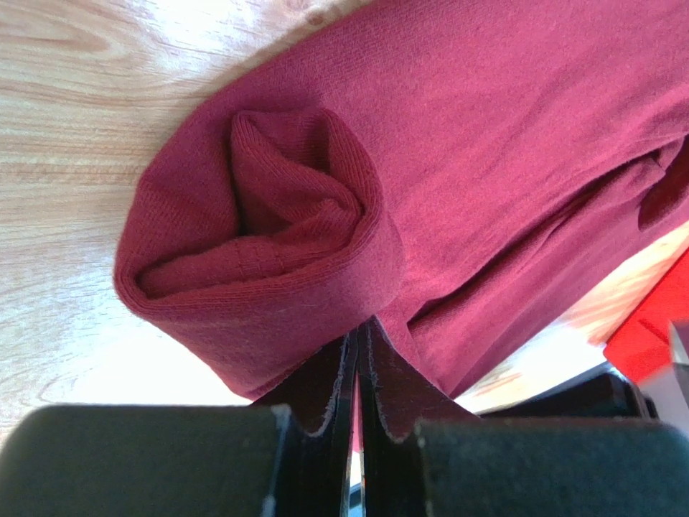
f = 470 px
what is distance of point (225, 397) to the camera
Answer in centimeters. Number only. 16.4
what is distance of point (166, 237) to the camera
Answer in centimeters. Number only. 9.8
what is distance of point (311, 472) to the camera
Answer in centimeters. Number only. 4.8
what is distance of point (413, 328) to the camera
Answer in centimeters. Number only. 19.9
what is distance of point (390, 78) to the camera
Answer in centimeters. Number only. 10.9
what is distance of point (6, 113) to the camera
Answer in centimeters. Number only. 7.8
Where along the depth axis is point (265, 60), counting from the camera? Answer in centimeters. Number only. 9.6
